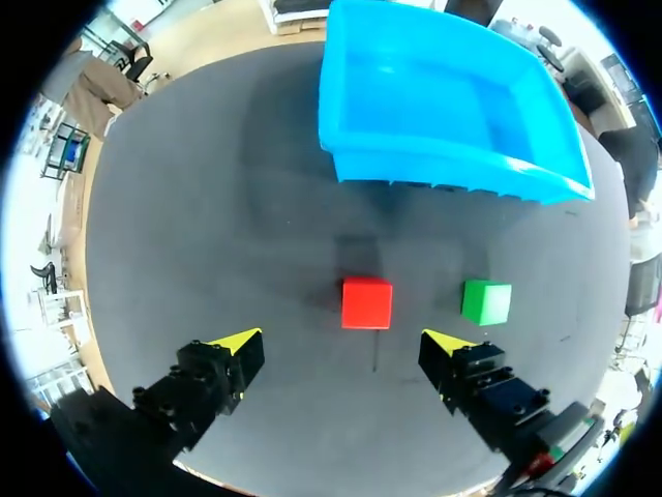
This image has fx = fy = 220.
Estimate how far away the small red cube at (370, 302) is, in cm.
13.5
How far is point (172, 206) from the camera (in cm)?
16.2
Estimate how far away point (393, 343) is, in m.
0.15
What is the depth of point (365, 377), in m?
0.16
